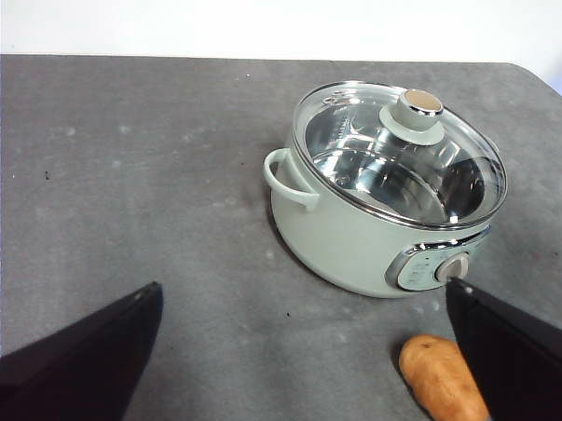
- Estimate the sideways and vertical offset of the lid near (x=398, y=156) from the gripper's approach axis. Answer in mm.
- To line the gripper up with the lid near (x=398, y=156) in its own frame, it should move 119mm to the right and 54mm down.
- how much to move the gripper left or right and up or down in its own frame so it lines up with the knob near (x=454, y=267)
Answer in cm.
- To center the knob near (x=454, y=267) on the tool axis, the gripper moves 14.6cm to the right and 12.8cm down.
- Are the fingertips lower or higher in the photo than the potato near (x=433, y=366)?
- In the photo, the fingertips appear higher than the potato near (x=433, y=366).
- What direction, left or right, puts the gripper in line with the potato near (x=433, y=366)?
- Aligning the TCP with the potato near (x=433, y=366) requires a shift to the right.
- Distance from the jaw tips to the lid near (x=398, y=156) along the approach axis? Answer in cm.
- Moving straight along its axis, the tool tip reaches the level of the lid near (x=398, y=156) after 41.3cm.
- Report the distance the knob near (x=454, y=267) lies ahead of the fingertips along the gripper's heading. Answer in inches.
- Along the gripper's pointing direction, the knob near (x=454, y=267) lies ahead of the fingertips by 10.0in.
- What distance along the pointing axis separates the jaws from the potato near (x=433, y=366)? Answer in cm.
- The forward offset of the potato near (x=433, y=366) from the gripper's fingertips along the approach axis is 19.7cm.
